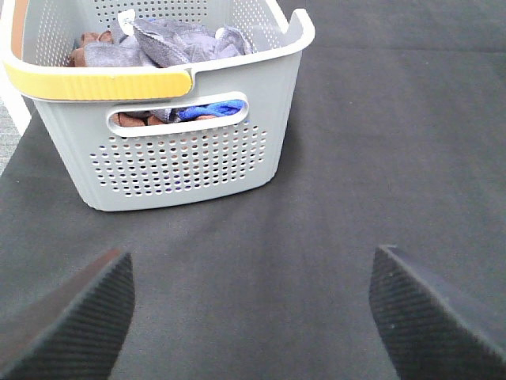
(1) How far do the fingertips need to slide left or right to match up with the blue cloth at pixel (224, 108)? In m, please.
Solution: Maybe 0.027 metres left.
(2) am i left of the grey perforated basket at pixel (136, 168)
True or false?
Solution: False.
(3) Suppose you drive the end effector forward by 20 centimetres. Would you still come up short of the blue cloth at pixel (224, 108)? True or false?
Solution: True.
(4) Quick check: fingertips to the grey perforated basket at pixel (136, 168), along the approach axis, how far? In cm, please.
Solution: About 25.7 centimetres.
